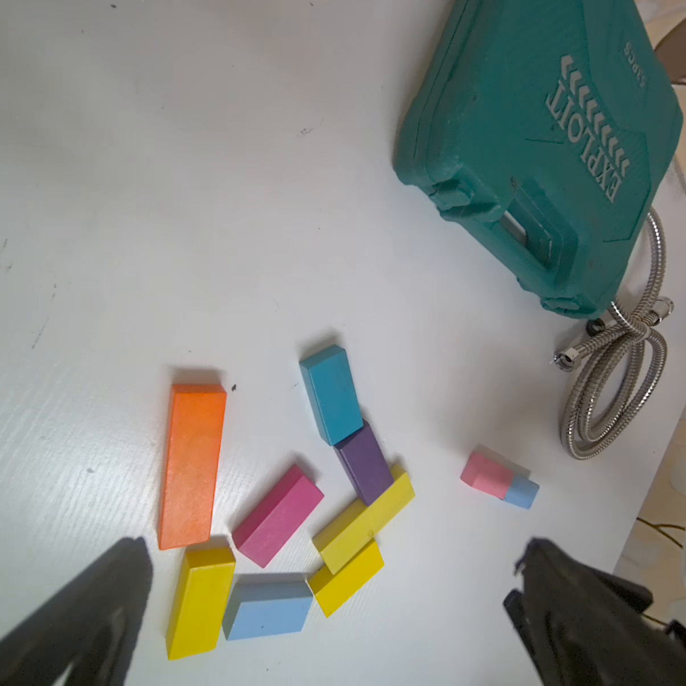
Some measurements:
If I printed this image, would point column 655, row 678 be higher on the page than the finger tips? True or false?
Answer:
False.
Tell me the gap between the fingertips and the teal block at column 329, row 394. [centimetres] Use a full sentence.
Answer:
Distance from the claw tips to the teal block at column 329, row 394 is estimated at 16.2 cm.
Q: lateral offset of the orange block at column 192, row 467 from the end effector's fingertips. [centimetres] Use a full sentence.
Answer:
Seen from the wrist camera, the orange block at column 192, row 467 is offset from the fingertips by 8.2 cm to the left.
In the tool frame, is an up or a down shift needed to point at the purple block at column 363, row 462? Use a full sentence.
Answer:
In the gripper's own frame, pointing straight at the purple block at column 363, row 462 requires the gripper to move down.
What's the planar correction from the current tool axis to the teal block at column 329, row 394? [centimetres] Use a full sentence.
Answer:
To center the teal block at column 329, row 394 on the tool axis, the gripper moves 0.5 cm to the left and 5.7 cm down.
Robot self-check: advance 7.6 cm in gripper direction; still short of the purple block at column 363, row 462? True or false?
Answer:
True
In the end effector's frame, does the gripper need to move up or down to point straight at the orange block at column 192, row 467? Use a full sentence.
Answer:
To aim directly at the orange block at column 192, row 467, the end effector must shift, in its own frame, down.
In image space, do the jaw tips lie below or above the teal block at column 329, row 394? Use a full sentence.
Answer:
In the photo, the jaw tips are below the teal block at column 329, row 394.
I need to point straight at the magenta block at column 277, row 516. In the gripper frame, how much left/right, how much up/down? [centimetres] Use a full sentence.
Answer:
The sideways and vertical offset from the gripper's axis to the magenta block at column 277, row 516 is 4.0 cm to the left and 12.5 cm down.
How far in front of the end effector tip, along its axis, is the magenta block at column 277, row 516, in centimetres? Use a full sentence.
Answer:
In the gripper's forward direction, the gap from the tips to the magenta block at column 277, row 516 measures 11.7 cm.
